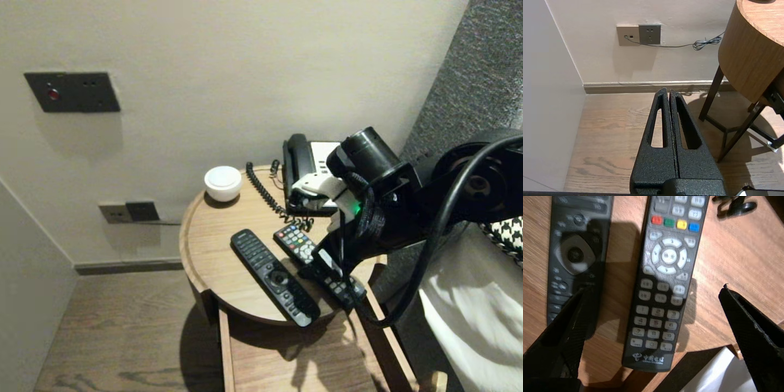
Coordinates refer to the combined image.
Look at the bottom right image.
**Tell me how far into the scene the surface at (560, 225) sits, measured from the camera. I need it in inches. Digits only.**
5.2

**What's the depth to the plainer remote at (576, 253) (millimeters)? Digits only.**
137

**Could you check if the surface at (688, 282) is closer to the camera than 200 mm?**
yes

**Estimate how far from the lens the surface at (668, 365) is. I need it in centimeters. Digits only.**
17.0

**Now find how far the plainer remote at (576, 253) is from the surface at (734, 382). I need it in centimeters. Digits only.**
50.9

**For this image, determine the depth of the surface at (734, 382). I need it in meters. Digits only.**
0.475

